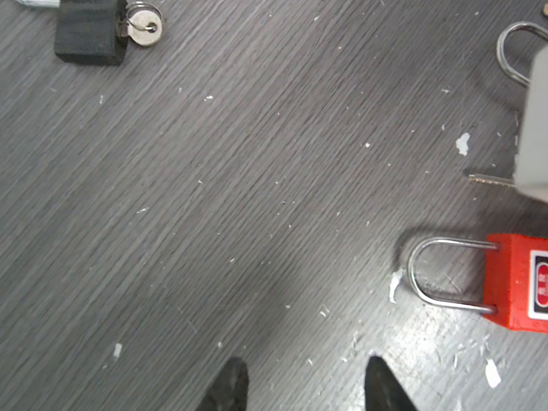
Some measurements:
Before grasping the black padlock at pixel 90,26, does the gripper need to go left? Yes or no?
Yes.

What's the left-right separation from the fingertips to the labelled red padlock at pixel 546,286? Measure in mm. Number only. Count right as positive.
107

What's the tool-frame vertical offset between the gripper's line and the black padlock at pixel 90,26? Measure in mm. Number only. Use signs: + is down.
-88

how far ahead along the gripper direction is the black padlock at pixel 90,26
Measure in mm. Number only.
110

